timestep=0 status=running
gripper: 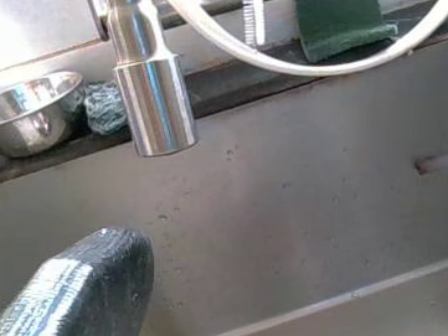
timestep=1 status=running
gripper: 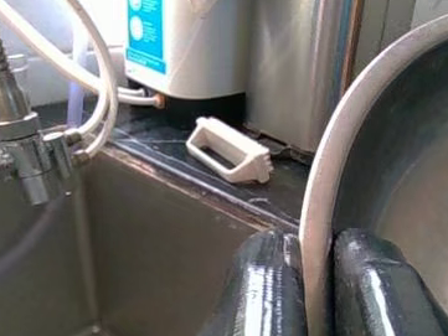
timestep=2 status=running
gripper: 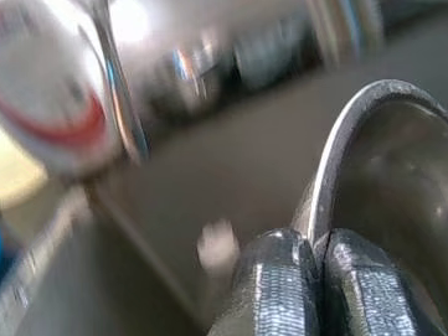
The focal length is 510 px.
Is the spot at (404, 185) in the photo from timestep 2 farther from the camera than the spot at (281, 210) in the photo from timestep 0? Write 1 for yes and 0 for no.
0
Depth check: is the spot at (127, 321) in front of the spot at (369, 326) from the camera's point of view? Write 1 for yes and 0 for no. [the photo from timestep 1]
0
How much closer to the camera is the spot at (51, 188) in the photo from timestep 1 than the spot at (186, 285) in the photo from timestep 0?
3.5 inches.
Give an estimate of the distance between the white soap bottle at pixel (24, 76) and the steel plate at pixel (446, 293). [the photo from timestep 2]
11.9 inches.
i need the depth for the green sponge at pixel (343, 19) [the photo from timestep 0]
14.4 inches.
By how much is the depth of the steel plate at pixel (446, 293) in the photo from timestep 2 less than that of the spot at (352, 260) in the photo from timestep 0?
9.1 inches.
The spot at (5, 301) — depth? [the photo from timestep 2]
10.9 inches.
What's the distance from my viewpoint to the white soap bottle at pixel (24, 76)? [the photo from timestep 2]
14.1 inches.
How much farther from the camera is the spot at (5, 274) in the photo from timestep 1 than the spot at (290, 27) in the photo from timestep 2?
3.6 inches.
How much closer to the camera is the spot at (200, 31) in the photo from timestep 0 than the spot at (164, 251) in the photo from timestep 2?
3.2 inches.
